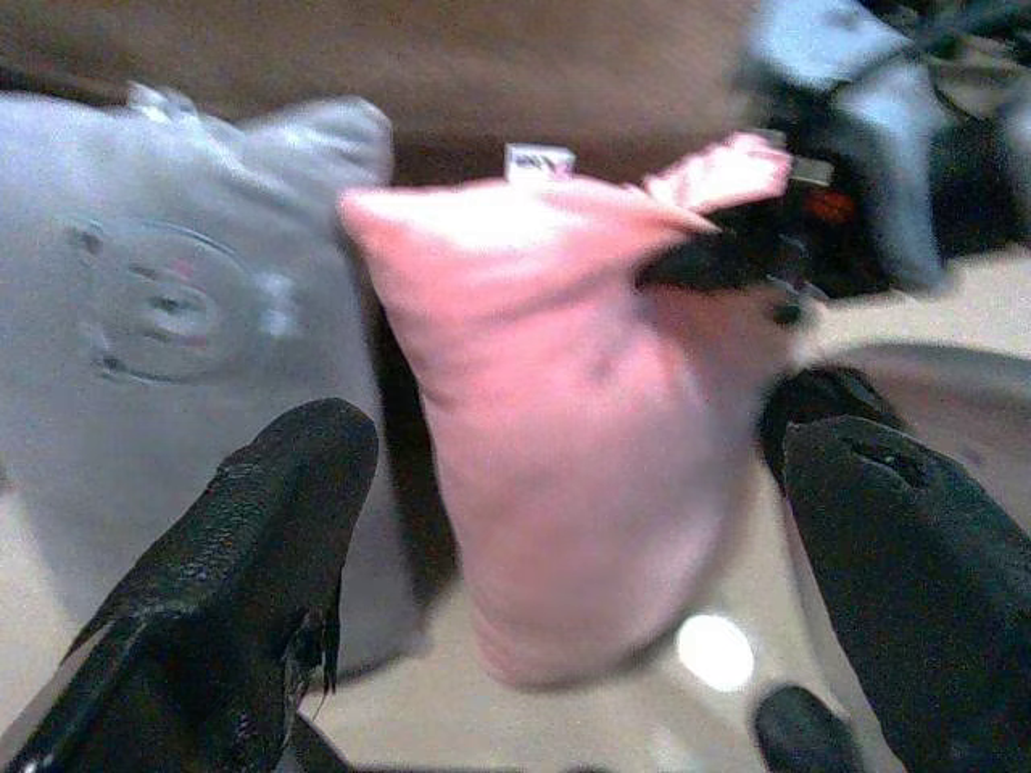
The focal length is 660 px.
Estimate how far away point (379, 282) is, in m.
0.333
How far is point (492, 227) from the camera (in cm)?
31.5
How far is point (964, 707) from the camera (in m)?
0.064
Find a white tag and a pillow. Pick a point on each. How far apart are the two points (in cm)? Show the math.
White tag: at (527, 161), depth ≈ 34.7 cm
Pillow: at (592, 401), depth ≈ 35.6 cm
Difference in the image plane ≈ 13.2 cm
Depth difference = 35.6 - 34.7 = 0.9 cm
Straight-line distance = sqrt(difference in the image plane^2 + depth difference^2) = sqrt(13.2^2 + 0.9^2) = 13.2 cm
